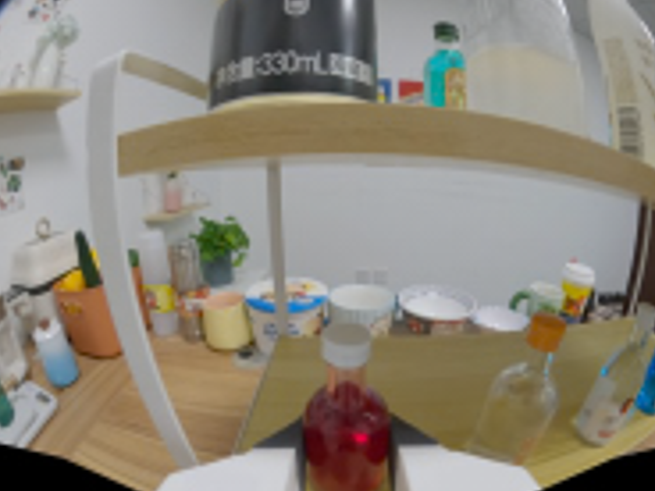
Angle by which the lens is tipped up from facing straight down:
77°
